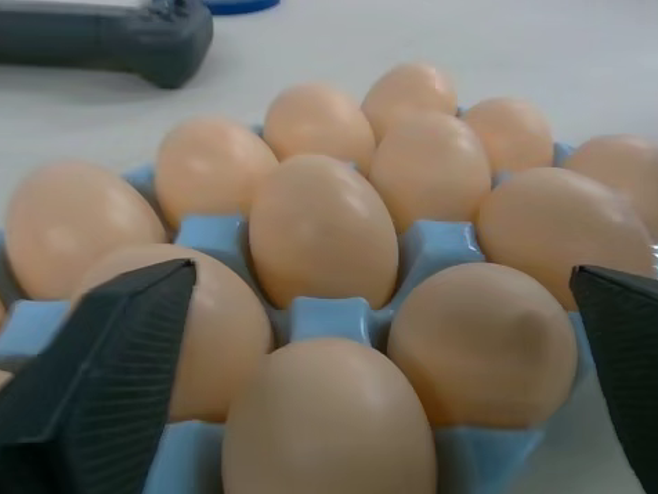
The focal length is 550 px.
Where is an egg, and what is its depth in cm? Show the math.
Pixel: (329, 454)
Endpoints: (223, 457), (434, 457)
Apparent span = 434 - 223 = 211 px
Real span ≈ 3.6 cm
Depth = focal length * real span / apparent span = 550 * 3.6 / 211 = 9.4 cm
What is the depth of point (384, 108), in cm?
20.9
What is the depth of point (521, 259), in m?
0.141
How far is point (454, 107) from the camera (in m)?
0.218
